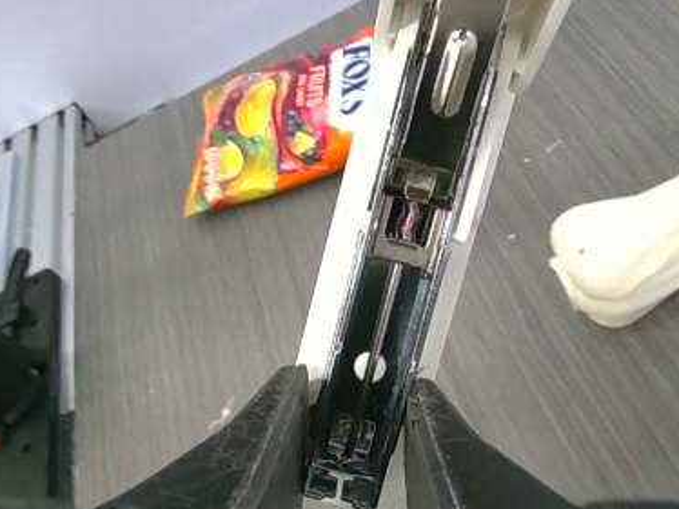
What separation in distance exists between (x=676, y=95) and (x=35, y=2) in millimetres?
501

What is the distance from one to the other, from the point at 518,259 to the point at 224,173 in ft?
0.697

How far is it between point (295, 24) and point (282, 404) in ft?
1.940

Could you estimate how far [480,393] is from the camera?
1.111ft

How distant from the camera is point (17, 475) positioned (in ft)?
1.360

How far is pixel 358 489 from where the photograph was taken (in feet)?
0.441

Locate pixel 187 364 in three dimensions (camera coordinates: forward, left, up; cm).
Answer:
(42.7, 9.1, -6.6)

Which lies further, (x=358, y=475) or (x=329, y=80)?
(x=329, y=80)

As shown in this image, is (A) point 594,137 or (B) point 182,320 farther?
(B) point 182,320

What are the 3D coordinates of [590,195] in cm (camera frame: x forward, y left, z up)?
(38.2, -13.6, 3.2)

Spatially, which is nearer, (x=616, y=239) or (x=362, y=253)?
(x=362, y=253)

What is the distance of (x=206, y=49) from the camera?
2.182 ft

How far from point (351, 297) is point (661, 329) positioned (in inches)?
9.48

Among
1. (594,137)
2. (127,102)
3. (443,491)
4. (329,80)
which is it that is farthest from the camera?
(127,102)

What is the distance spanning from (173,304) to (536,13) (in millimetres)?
381

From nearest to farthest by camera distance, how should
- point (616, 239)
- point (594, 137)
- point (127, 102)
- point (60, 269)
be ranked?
point (616, 239), point (594, 137), point (60, 269), point (127, 102)

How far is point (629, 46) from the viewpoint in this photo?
0.438 meters

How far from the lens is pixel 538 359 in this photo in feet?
1.108

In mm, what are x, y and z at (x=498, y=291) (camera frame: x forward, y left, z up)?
(370, -84, -20)

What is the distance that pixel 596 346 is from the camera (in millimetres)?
329

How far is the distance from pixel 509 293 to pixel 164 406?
0.683 feet

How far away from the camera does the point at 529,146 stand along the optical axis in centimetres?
42.2

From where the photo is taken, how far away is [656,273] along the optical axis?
0.293 meters
